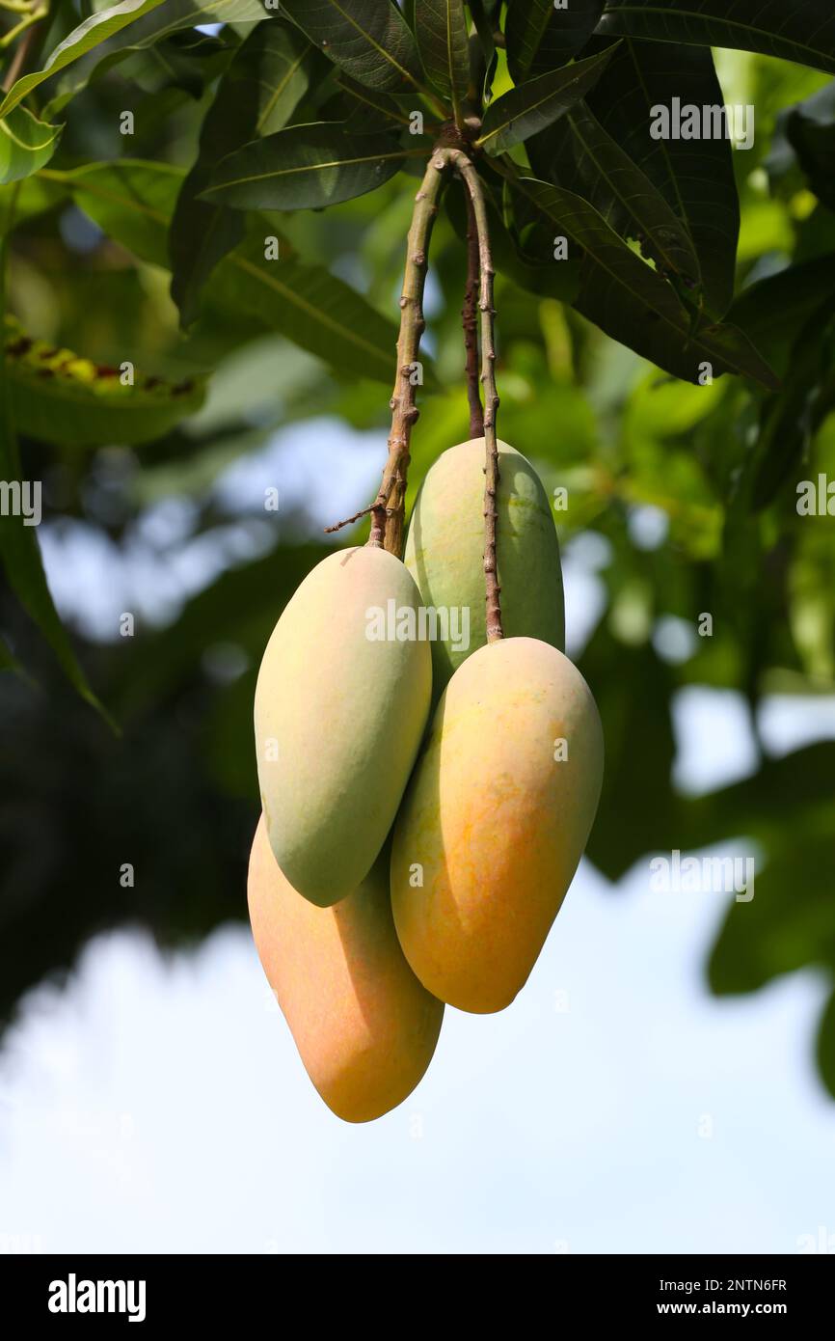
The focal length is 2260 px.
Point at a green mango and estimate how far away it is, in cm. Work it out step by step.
Location: (340, 718)
Edges: (313, 903), (367, 546)
Span in the image = √((367 − 313)² + (903 − 546)²) = 361 px
Physical span ≈ 12.1 cm
Depth = focal length × physical span / span in the image = 2260 × 12.1 / 361 = 75.8 cm
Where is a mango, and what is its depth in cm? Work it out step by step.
Location: (497, 821)
Edges: (450, 1003), (536, 642)
Span in the image = √((536 − 450)² + (1003 − 642)²) = 371 px
Physical span ≈ 12.4 cm
Depth = focal length × physical span / span in the image = 2260 × 12.4 / 371 = 75.5 cm
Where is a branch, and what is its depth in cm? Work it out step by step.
Location: (490, 391)
Edges: (457, 149), (498, 640)
Span in the image = √((498 − 457)² + (640 − 149)²) = 493 px
Physical span ≈ 17.3 cm
Depth = focal length × physical span / span in the image = 2260 × 17.3 / 493 = 79.3 cm
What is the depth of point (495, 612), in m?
0.788
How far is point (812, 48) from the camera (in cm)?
89.7
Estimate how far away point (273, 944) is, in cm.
80.9
